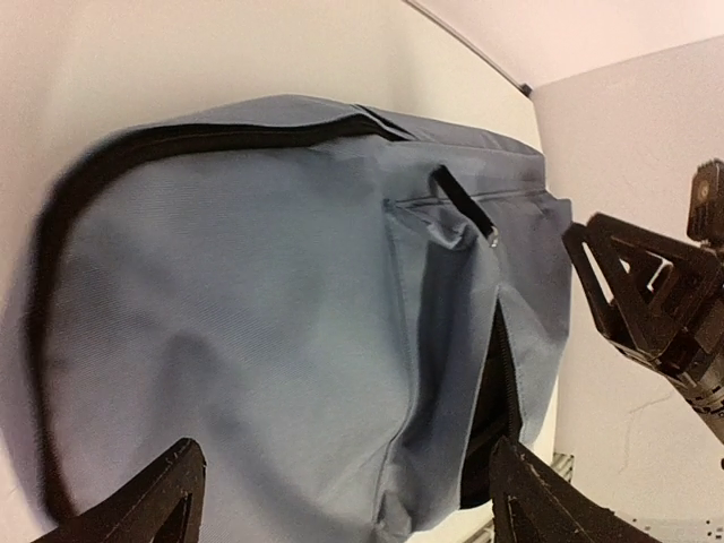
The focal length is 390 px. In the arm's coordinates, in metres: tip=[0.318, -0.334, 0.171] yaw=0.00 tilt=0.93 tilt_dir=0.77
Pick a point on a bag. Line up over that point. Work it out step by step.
Bag: at (312, 287)
Where the gripper would land: (238, 413)
Offset right in the image ≈ 0.023 m
Offset up in the image ≈ 0.051 m
Image right, in the arm's axes = (cos(yaw), sin(yaw)) = (cos(0.00), sin(0.00)) = (1.000, 0.000)
Image up, in the arm's axes = (-sin(yaw), cos(yaw)) = (0.000, 1.000)
Move = offset right × image right + offset up × image up = 0.023 × (1.000, 0.000) + 0.051 × (0.000, 1.000) = (0.023, 0.051) m
Goal = tip + move = (0.318, -0.334) + (0.023, 0.051) = (0.341, -0.283) m
Distance to move = √(0.023² + 0.051²) = 0.056 m
Lined up before the move (within 0.02 m)? 0.056 ≥ 0.02, so no
